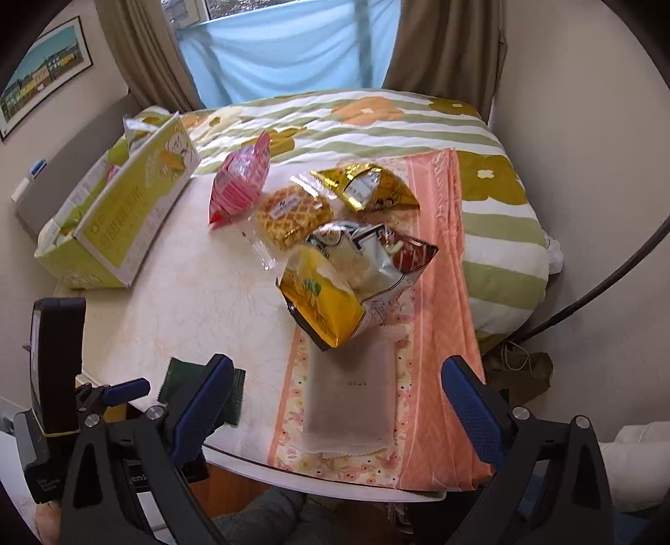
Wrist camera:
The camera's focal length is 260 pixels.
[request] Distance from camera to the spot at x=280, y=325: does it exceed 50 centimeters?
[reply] no
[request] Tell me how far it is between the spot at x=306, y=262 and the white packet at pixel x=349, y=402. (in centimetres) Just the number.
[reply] 10.3
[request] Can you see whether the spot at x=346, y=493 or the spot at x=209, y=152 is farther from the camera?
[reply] spot at x=209, y=152
